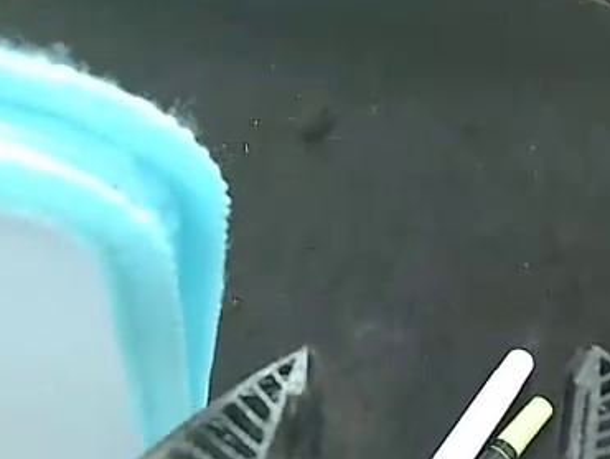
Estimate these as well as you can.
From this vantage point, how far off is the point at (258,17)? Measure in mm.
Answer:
387 mm
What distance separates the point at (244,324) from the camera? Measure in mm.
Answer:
297 mm
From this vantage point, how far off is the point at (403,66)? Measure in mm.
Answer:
372 mm
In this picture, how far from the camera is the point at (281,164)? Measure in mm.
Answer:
339 mm
